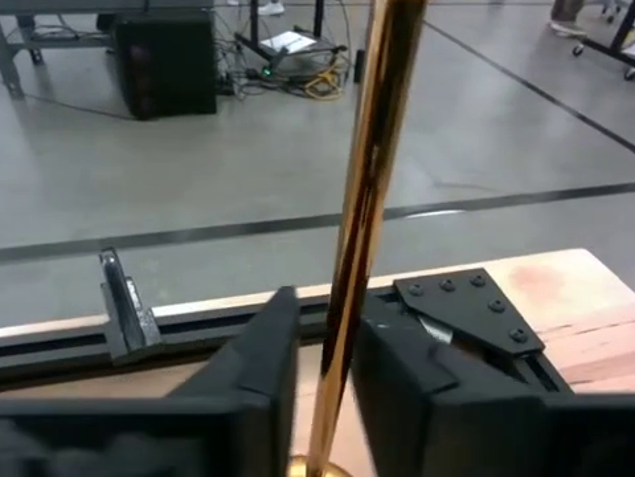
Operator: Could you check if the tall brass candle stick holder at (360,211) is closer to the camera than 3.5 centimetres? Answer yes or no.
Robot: no
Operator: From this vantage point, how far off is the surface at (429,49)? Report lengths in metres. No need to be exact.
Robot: 3.43
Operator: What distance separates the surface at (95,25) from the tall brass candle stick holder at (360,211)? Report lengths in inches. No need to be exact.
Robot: 120
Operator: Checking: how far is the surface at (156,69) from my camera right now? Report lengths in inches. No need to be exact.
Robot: 84
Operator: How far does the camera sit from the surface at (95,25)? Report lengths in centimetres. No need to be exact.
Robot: 248
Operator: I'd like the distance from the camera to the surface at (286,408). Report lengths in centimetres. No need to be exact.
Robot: 7
